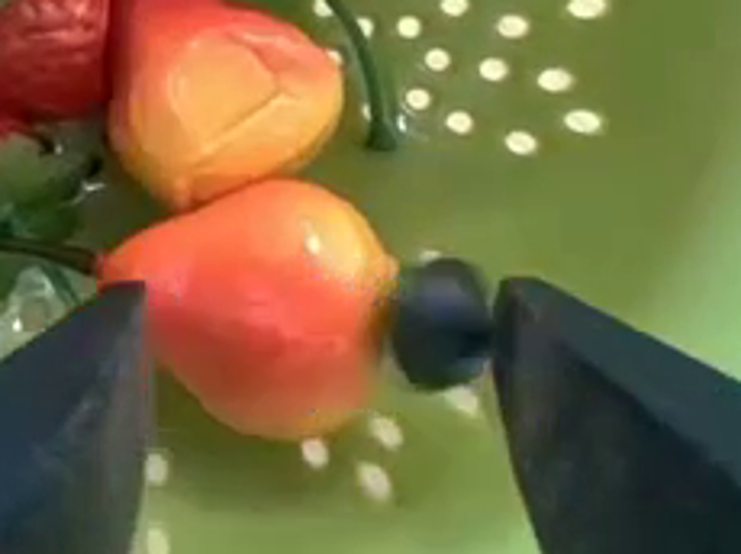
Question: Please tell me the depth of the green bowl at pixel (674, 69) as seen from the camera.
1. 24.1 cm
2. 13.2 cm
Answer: 2.

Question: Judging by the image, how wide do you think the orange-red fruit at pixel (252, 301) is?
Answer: 2.9 cm

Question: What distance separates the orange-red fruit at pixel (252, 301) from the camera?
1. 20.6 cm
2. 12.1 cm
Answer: 2.

